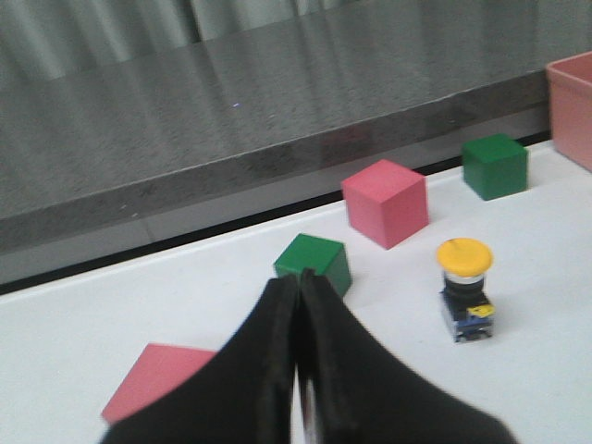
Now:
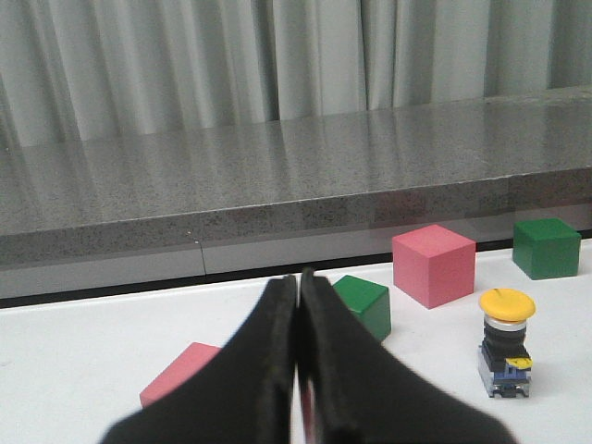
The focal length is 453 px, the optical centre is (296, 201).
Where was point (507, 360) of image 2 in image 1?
[469, 309]
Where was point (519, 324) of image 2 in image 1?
[477, 276]
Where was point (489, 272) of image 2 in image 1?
[442, 198]
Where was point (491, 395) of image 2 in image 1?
[457, 339]
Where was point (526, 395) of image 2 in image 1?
[490, 335]
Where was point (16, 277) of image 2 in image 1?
out of view
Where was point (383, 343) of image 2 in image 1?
[345, 297]
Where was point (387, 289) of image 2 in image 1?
[343, 243]
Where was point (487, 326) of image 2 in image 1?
[446, 280]
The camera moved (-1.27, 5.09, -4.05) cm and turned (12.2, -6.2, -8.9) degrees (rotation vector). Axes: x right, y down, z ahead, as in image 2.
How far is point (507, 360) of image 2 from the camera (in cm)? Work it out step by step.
In image 1: (469, 309)
Lens distortion: small
With the camera's turn undone = (469, 309) rotated by (-12.2, 6.2, 8.9) degrees = (516, 461)
Disparity in y = 461 - 360 = 101 px
Pixels from centre = 461 - 201 = 260 px
Depth = (focal length × move down - pixels from centre × move ahead) / disparity = (453 × 5.09 - 260 × (-4.05)) / 101 = (2305.77 - (-1053)) / 101 = 3358.77 / 101 = 33.3 cm
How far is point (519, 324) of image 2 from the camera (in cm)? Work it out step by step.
In image 1: (477, 276)
Lens distortion: small
With the camera's turn undone = (477, 276) rotated by (-12.2, 6.2, 8.9) degrees = (528, 423)
Disparity in y = 423 - 324 = 99 px
Pixels from centre = 423 - 201 = 222 px
Depth = (focal length × move down - pixels from centre × move ahead) / disparity = (453 × 5.09 - 222 × (-4.05)) / 99 = (2305.77 - (-899.1)) / 99 = 3204.87 / 99 = 32.4 cm
